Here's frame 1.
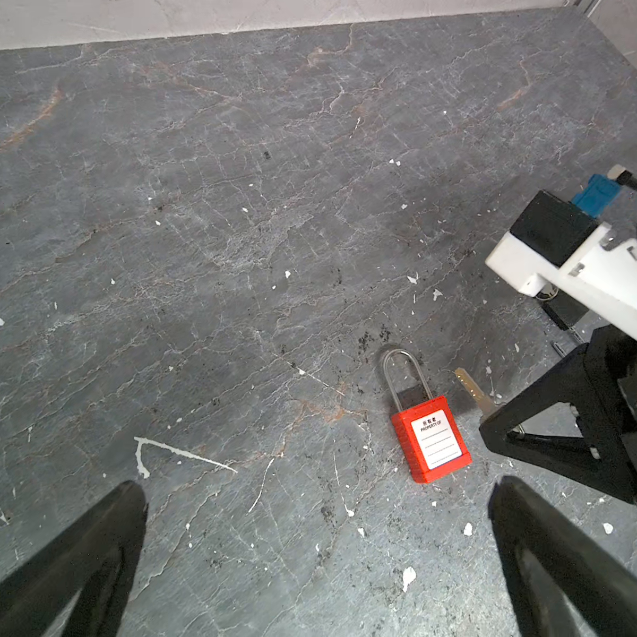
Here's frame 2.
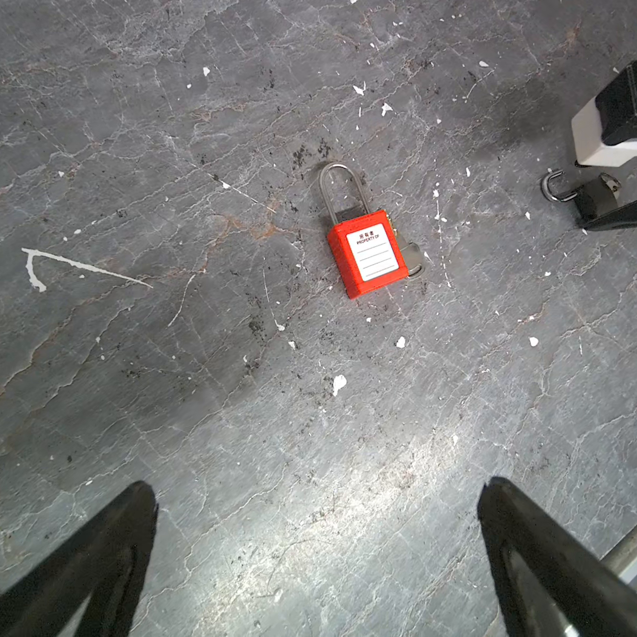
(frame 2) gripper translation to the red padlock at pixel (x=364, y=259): right by 1 in, then up by 0 in, then forward by 6 in
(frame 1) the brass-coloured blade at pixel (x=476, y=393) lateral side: right
